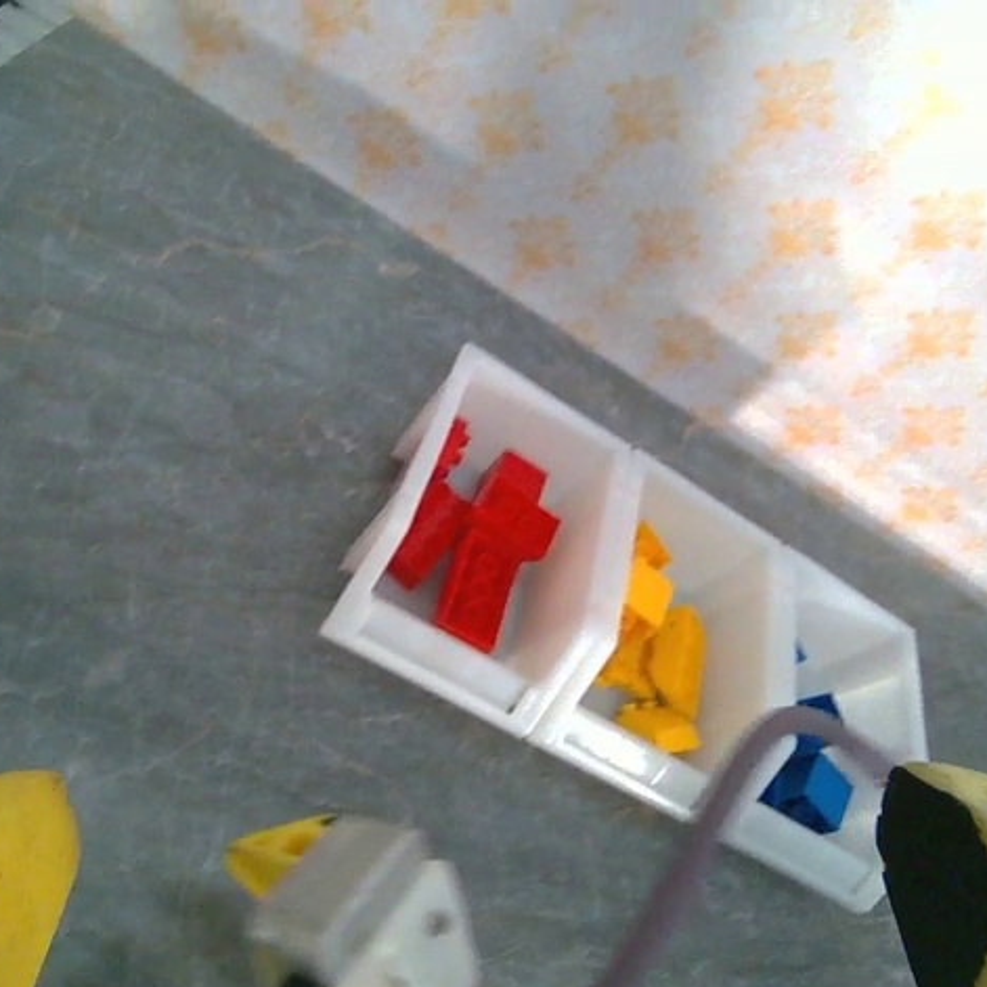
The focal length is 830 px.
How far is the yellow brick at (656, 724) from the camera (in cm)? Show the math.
Actual size ≈ 4.5 cm
Edges: (624, 708), (697, 745)
Size in the image = √((697 - 624)² + (745 - 708)²) = 82 px
Depth = focal length × actual size / size in the image = 830 × 4.5 / 82 = 45.5 cm
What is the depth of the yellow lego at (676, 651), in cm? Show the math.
Actual size ≈ 6.2 cm
Edges: (671, 707), (681, 607)
Size in the image = √((681 - 671)² + (707 - 607)²) = 100 px
Depth = focal length × actual size / size in the image = 830 × 6.2 / 100 = 51.5 cm
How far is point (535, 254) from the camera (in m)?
0.65
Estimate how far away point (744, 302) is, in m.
0.64
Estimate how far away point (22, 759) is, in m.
0.33
